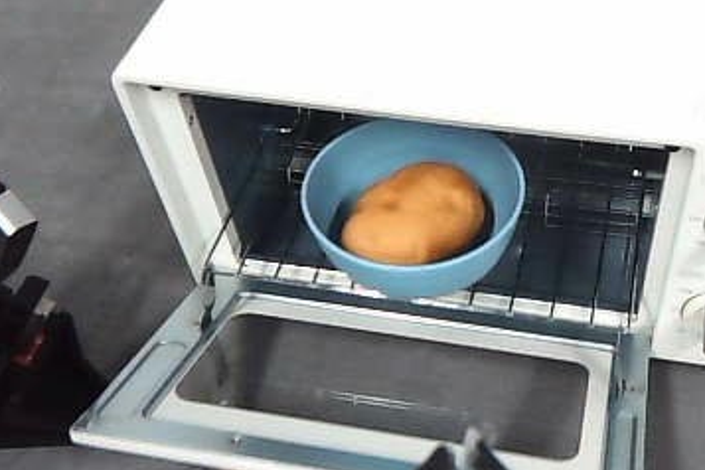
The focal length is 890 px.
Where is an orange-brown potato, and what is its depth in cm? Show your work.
Pixel: (423, 212)
Opposite edges: (350, 213), (484, 213)
Span in the image = 484 − 350 = 134 px
Physical span ≈ 7.4 cm
Distance from the camera = focal length × physical span ÷ span in the image = 890 × 7.4 ÷ 134 = 49.1 cm
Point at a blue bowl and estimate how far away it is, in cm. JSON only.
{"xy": [376, 149], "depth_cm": 50.5}
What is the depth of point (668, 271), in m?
0.492
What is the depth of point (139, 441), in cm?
49.1
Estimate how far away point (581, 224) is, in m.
0.596
